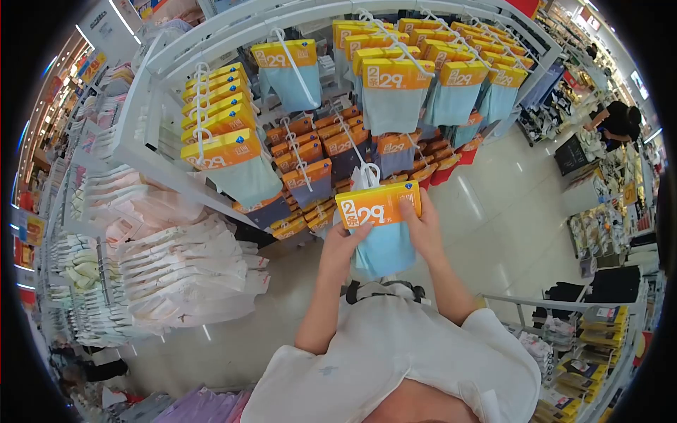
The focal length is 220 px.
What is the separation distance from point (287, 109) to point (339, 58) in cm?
20.0

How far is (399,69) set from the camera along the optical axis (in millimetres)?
317

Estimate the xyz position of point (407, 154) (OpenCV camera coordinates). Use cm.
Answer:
(20.9, -21.4, 66.7)

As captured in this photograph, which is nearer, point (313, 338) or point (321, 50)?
point (313, 338)

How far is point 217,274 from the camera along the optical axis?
0.57m

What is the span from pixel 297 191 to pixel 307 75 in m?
0.34

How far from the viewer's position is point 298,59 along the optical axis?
14.59 inches

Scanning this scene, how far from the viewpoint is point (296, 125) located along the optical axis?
0.60 metres

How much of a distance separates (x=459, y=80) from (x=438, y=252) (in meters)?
0.38

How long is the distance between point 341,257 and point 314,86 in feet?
1.28

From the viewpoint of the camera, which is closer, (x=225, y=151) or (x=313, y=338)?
(x=225, y=151)

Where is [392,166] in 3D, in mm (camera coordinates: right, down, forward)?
(163, -176, 696)

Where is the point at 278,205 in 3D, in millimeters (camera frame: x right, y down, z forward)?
(-196, -43, 635)

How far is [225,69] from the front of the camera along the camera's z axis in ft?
1.05

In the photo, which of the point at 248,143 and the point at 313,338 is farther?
the point at 313,338

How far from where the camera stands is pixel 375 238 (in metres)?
0.37

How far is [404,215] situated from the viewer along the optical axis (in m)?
0.34

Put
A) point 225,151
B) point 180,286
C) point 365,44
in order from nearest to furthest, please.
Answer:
1. point 225,151
2. point 365,44
3. point 180,286

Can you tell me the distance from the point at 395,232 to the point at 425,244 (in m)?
0.06

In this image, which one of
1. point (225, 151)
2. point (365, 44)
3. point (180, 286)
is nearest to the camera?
point (225, 151)

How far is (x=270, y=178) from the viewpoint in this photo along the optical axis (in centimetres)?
40.9

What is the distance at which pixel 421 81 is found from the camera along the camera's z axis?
34.5cm

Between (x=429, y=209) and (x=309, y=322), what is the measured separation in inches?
12.04
